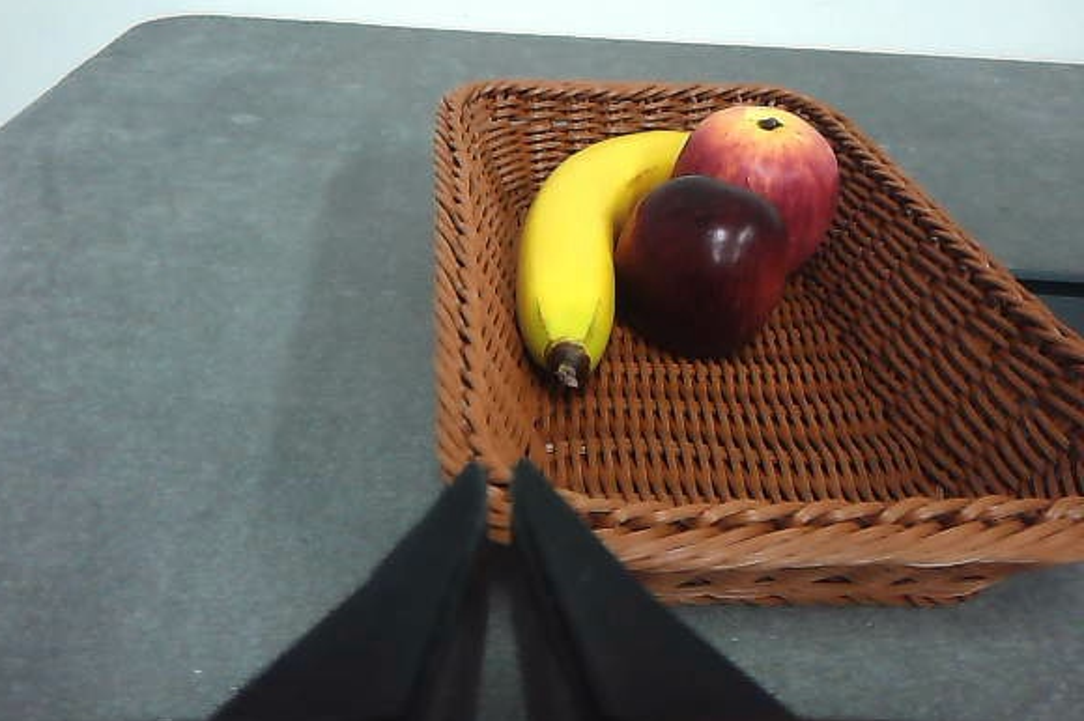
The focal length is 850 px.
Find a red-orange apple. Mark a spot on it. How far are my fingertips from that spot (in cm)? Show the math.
Where the fingertips would meet: pixel (506, 486), depth ~ 12.3 cm
Red-orange apple: pixel (765, 170), depth ~ 33.5 cm
Forward = object depth - fingertip depth = 33.5 - 12.3 = 21.2 cm
Right of the fingertips ~ 10.3 cm
Down from the fingertips ~ -7.4 cm
Total distance = sqrt(forward**2 + right**2 + down**2) = sqrt(21.2**2 + 10.3**2 + (-7.4)**2) = 24.7 cm
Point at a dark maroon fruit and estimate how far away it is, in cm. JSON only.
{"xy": [701, 260], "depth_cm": 30.0}
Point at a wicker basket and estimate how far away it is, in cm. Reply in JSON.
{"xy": [935, 452], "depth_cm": 28.1}
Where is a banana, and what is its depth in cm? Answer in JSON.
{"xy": [578, 251], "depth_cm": 31.3}
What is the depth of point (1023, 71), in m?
0.691
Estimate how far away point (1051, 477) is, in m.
0.242
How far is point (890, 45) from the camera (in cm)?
71.9
